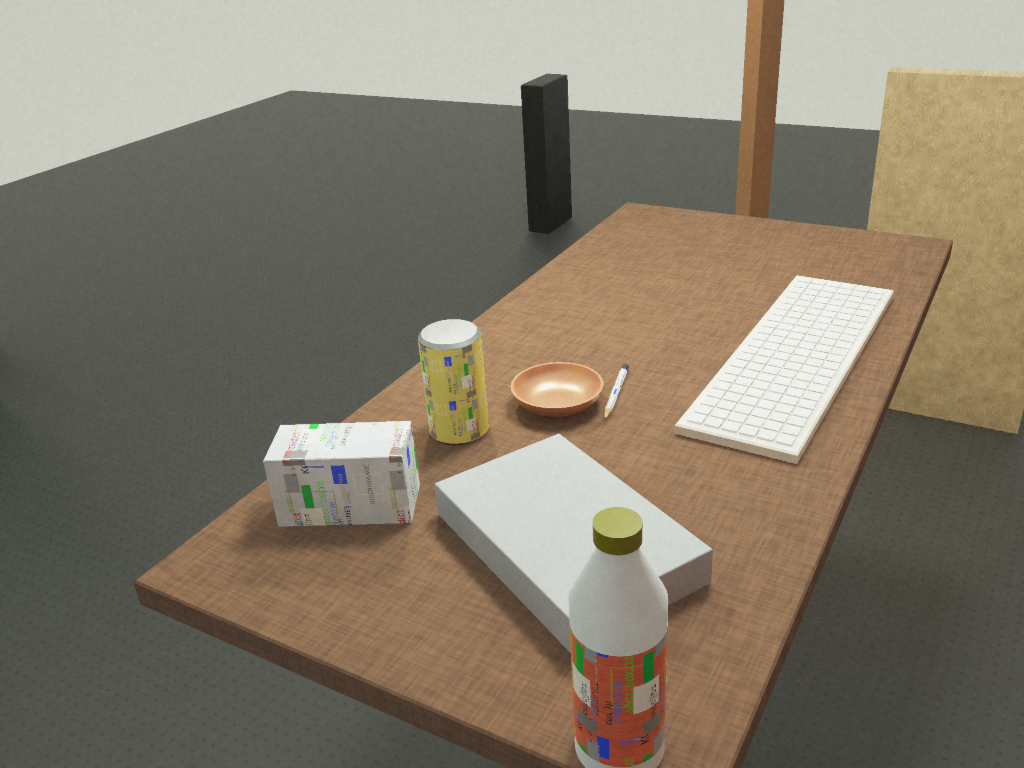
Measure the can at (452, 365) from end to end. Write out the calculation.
Physical span ~ 13.2 cm
Edges: (448, 320), (459, 444)
Apparent span = sqrt((459 - 448)**2 + (444 - 320)**2) = 124 px
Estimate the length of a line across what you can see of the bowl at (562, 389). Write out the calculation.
Physical span ~ 10.2 cm
Edges: (511, 389), (601, 389)
Apparent span = 601 - 511 = 90 px
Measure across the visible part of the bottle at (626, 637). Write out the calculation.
Physical span ~ 5.9 cm
Edges: (570, 637), (666, 637)
Apparent span = 666 - 570 = 96 px
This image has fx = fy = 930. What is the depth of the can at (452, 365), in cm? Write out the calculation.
Depth = focal length * physical span / apparent span = 930 * 13.2 / 124 = 99.0 cm
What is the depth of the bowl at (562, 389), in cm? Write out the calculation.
Depth = focal length * physical span / apparent span = 930 * 10.2 / 90 = 105.4 cm
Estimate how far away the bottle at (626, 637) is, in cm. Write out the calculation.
Depth = focal length * physical span / apparent span = 930 * 5.9 / 96 = 57.2 cm
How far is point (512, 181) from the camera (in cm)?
440.8
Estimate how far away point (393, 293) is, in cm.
333.8
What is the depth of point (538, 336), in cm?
121.4
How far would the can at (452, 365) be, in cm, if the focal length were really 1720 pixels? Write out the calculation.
Depth = focal length * physical span / apparent span = 1720 * 13.2 / 124 = 183.1 cm
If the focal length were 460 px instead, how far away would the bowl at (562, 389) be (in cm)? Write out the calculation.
Depth = focal length * physical span / apparent span = 460 * 10.2 / 90 = 52.1 cm
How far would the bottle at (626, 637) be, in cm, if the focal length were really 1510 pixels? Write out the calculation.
Depth = focal length * physical span / apparent span = 1510 * 5.9 / 96 = 92.8 cm
